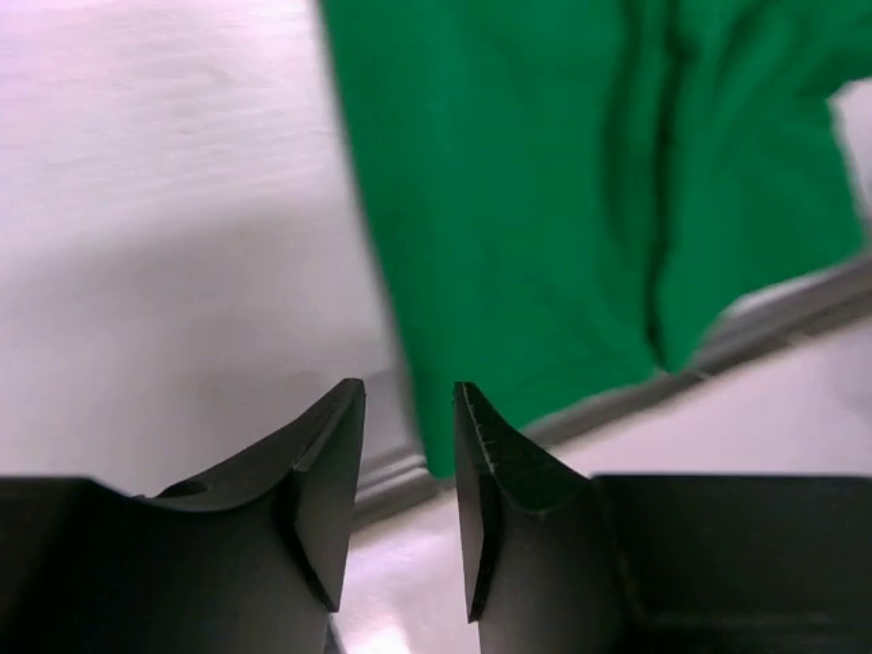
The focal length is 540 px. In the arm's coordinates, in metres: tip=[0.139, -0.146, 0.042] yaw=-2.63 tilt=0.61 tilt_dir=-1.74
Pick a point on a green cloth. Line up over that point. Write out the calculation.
Green cloth: pixel (589, 170)
Where the gripper would land: (369, 344)
Gap right in the image ≈ 0.080 m
Gap up in the image ≈ 0.053 m
Image right, in the arm's axes = (cos(yaw), sin(yaw)) = (cos(-2.63), sin(-2.63)) = (-0.872, -0.490)
Image up, in the arm's axes = (-sin(yaw), cos(yaw)) = (0.490, -0.872)
Move = gap right * image right + gap up * image up = 0.080 * (-0.872, -0.490) + 0.053 * (0.490, -0.872) = (-0.044, -0.085) m
Goal = tip + move = (0.139, -0.146) + (-0.044, -0.085) = (0.095, -0.231) m
Length of the move = sqrt((-0.044)^2 + (-0.085)^2) = 0.096 m
Lined up before the move (within 0.02 m)? 0.096 >= 0.02, so no
